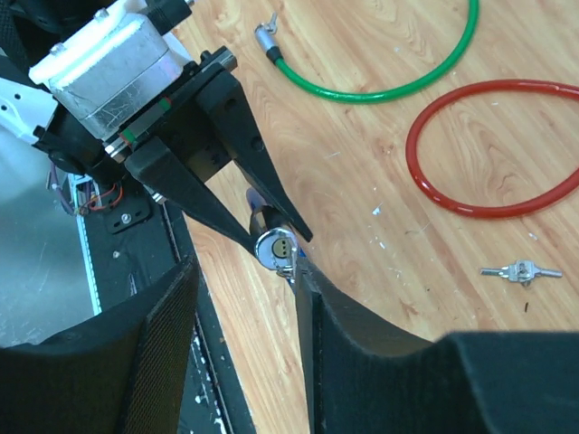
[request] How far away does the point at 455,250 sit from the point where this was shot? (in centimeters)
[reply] 43.3 cm.
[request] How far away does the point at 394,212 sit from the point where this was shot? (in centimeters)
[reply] 46.1 cm.
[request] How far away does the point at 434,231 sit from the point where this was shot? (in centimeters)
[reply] 44.5 cm.
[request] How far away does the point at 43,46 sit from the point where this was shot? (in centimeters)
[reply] 23.4 cm.
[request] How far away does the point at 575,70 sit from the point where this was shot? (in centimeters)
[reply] 47.0 cm.
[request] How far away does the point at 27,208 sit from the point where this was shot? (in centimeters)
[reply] 58.2 cm.
